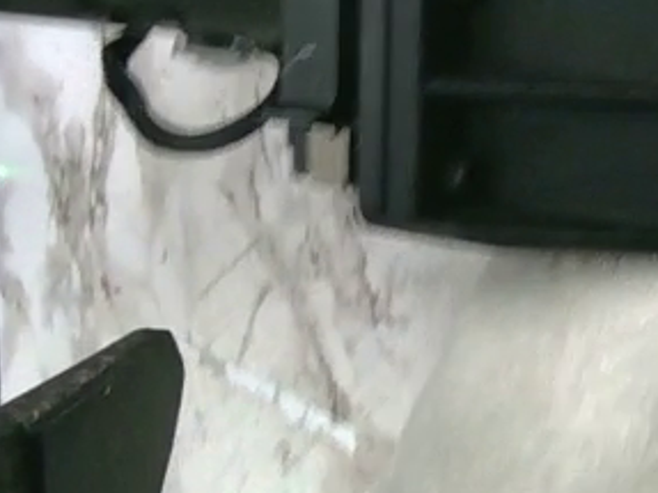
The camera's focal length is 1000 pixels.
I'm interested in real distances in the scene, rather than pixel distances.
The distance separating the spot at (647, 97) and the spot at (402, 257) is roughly 5.3 inches.
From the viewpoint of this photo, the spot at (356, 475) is 10.2 inches away.
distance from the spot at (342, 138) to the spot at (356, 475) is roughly 5.2 inches
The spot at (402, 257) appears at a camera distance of 10.4 inches.
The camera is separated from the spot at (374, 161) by 5.8 inches.
